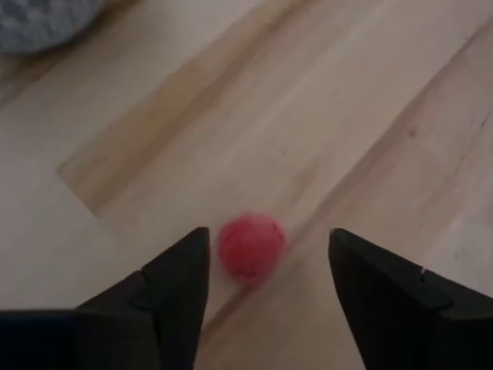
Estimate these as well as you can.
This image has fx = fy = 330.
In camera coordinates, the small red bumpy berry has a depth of 12.8 centimeters.
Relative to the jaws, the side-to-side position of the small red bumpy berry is 0.5 centimeters to the left.
